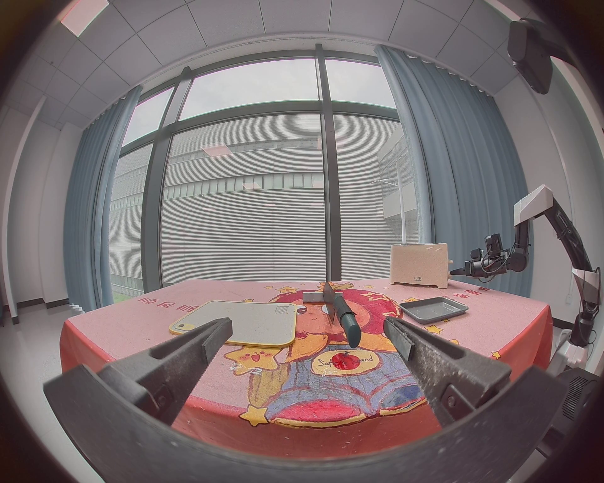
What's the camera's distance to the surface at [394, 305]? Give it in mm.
Around 380 millimetres

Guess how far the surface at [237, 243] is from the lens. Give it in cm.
Around 111.1 centimetres

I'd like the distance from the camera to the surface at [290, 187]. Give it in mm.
Around 1110 millimetres

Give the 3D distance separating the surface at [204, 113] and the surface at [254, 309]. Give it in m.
Around 1.733 metres

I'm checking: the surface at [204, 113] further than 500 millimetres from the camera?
Yes

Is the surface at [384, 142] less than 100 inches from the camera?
Yes

